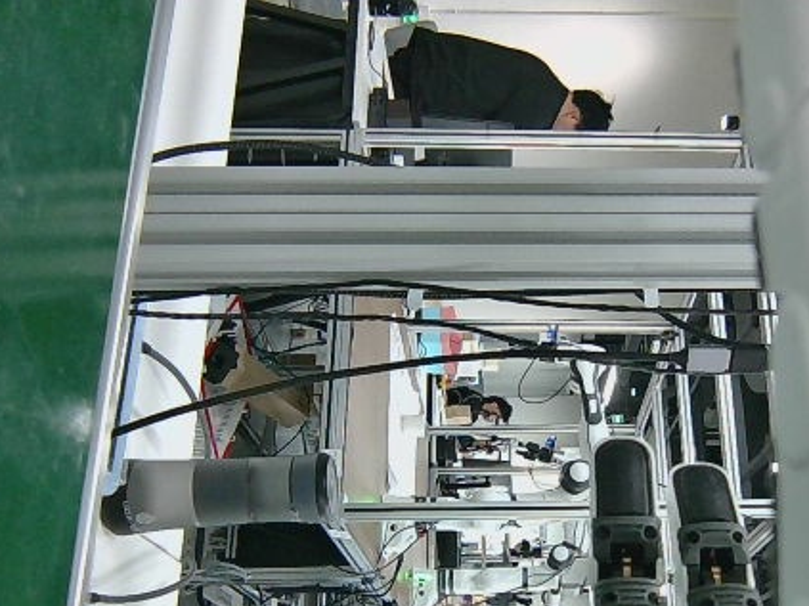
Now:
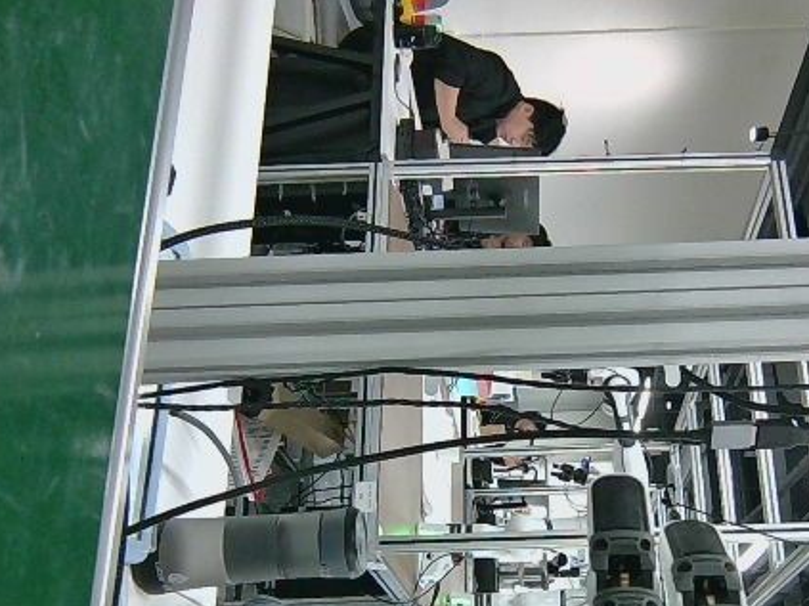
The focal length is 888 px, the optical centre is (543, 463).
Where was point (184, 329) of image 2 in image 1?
[170, 234]
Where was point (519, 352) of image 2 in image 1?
[502, 268]
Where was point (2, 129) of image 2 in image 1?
out of view
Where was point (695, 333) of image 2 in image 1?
[673, 255]
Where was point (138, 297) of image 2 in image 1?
[137, 167]
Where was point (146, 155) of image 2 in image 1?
[147, 32]
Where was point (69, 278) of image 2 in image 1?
[77, 127]
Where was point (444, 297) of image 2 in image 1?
[429, 212]
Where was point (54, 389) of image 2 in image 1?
[62, 229]
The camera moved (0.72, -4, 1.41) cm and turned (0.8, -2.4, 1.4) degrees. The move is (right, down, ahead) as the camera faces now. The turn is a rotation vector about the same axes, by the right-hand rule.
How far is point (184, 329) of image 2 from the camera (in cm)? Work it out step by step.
Match in image 1: (170, 234)
Lens distortion: small
Without the rotation = (170, 234) rotated by (-0.8, 2.4, -1.4) degrees = (209, 259)
Shift in y = 259 - 329 = -70 px
Pixels from centre = 259 - 463 = -204 px
Depth = (focal length · move down - pixels from centre · move ahead) / shift = (888 · (-4) - (-204) · 1.41) / (-70) = (-3552 - (-287.64)) / (-70) = -3264.36 / (-70) = 46.6 cm
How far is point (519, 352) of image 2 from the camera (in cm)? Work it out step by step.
Match in image 1: (502, 268)
Lens distortion: small
Without the rotation = (502, 268) rotated by (-0.8, 2.4, -1.4) degrees = (535, 282)
Shift in y = 282 - 352 = -70 px
Pixels from centre = 282 - 463 = -181 px
Depth = (focal length · move down - pixels from centre · move ahead) / shift = (888 · (-4) - (-181) · 1.41) / (-70) = (-3552 - (-255.21)) / (-70) = -3296.79 / (-70) = 47.1 cm
